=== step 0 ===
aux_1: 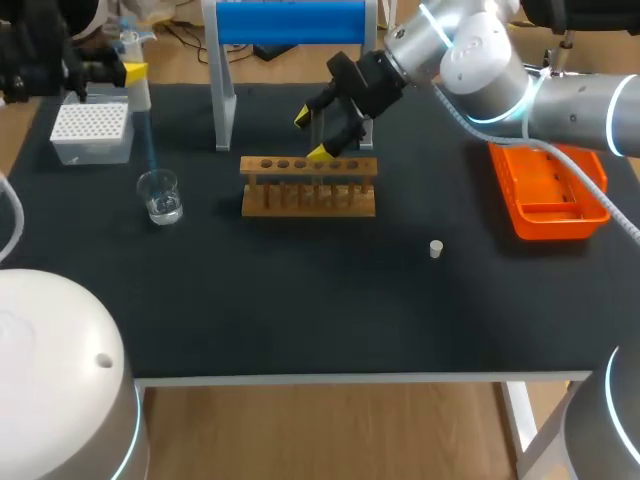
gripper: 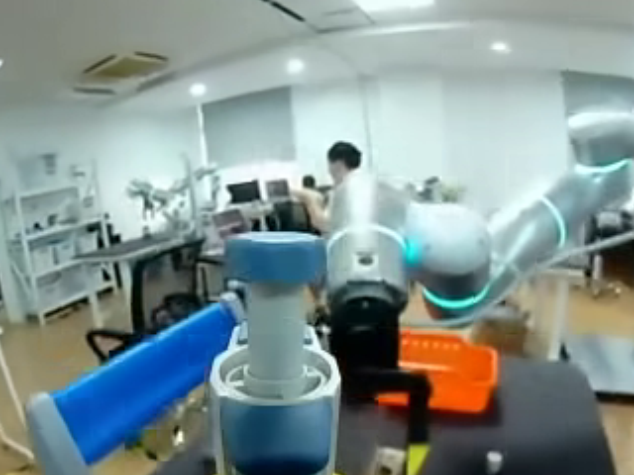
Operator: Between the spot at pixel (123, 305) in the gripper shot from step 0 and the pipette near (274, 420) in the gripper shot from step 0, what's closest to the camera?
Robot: The pipette near (274, 420) in the gripper shot from step 0.
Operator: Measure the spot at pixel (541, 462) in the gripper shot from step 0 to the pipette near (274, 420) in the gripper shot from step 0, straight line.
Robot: Roughly 0.6 m.
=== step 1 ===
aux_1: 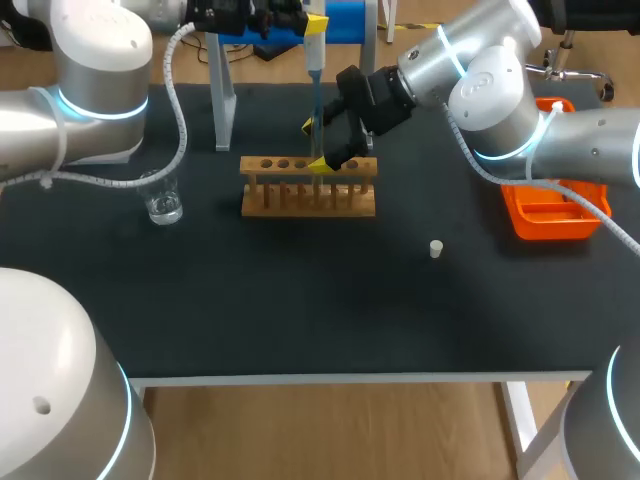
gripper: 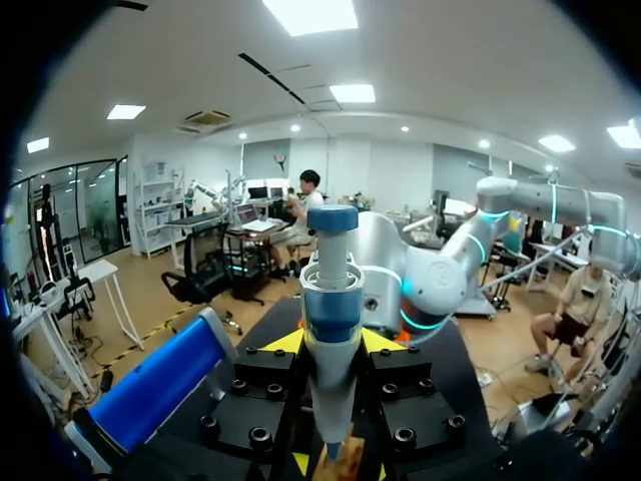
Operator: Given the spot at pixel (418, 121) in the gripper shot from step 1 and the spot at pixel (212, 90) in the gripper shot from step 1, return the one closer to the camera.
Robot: The spot at pixel (212, 90) in the gripper shot from step 1.
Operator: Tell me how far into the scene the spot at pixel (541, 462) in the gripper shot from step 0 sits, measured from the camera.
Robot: Roughly 0.5 m.
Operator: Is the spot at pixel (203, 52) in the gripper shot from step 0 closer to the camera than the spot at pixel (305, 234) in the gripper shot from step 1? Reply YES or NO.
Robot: NO.
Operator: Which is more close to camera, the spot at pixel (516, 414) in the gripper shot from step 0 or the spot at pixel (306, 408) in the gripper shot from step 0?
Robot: The spot at pixel (306, 408) in the gripper shot from step 0.
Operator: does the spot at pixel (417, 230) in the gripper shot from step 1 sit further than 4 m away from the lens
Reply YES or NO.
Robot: NO.
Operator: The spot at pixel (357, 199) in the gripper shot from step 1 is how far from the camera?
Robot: Roughly 4.1 m.
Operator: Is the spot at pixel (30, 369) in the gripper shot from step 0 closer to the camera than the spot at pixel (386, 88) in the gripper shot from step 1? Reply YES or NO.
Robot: NO.
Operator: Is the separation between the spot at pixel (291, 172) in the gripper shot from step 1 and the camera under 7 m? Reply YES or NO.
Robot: YES.
